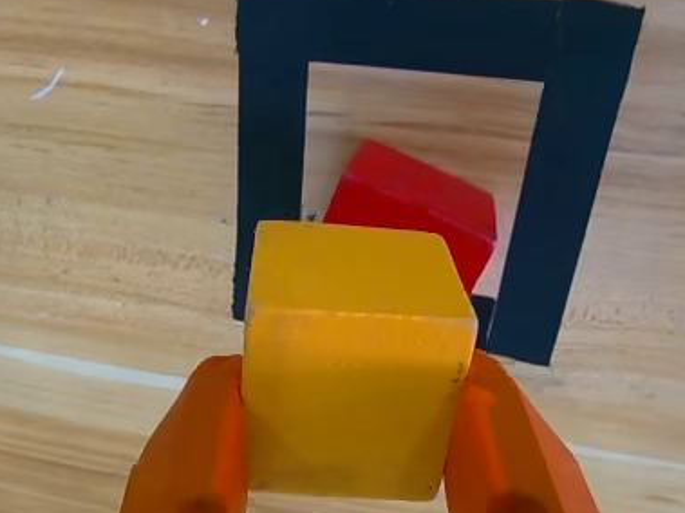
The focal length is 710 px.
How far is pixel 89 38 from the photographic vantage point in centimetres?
20.7

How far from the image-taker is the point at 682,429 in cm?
22.0

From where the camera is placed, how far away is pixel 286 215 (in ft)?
0.711

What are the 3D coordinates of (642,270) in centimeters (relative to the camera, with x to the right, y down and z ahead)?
(8.5, 0.4, 20.4)

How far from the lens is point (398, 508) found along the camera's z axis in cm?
25.0

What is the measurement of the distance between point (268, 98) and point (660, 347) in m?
0.136

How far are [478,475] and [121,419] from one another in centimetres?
18.3

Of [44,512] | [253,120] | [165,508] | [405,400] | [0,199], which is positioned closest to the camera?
[165,508]

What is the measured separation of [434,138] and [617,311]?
0.243 ft

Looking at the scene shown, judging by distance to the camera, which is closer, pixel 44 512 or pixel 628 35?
pixel 628 35

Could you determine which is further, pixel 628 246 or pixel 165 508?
pixel 628 246

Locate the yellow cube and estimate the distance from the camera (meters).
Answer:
(353, 362), 0.120 meters

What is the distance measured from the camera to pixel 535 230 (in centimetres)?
20.5

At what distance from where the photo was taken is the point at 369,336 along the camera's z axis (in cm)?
11.8

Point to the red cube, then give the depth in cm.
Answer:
[412,206], 16.8 cm

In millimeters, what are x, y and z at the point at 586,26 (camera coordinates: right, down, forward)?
(60, -57, 184)

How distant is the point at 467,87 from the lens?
7.66 inches

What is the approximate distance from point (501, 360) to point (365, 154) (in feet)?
0.263

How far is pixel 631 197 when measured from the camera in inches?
7.77

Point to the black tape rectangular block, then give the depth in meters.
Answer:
(273, 141), 0.209 meters
